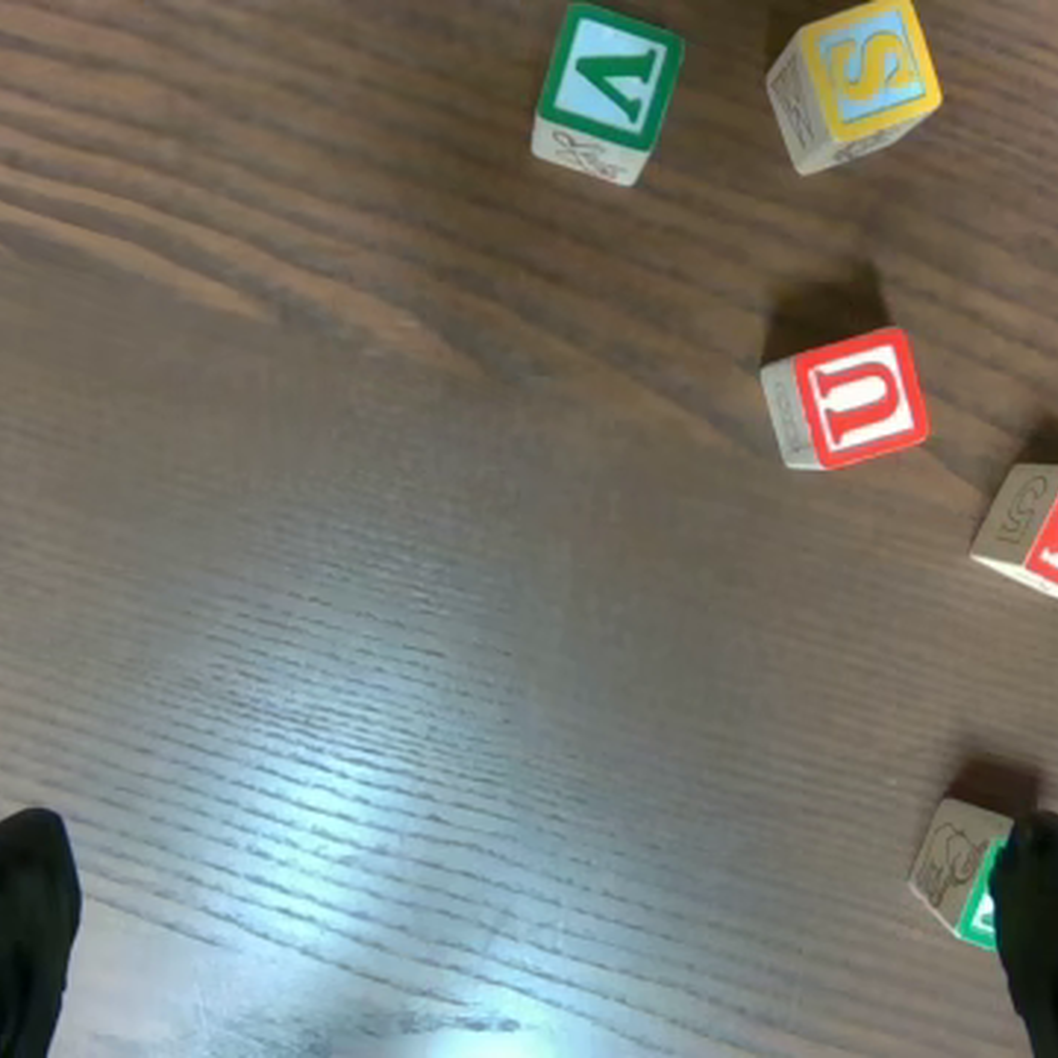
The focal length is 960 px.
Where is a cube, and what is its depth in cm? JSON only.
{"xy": [850, 74], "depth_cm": 23.4}
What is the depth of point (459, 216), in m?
0.264
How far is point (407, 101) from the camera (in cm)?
26.1
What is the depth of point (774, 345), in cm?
26.9
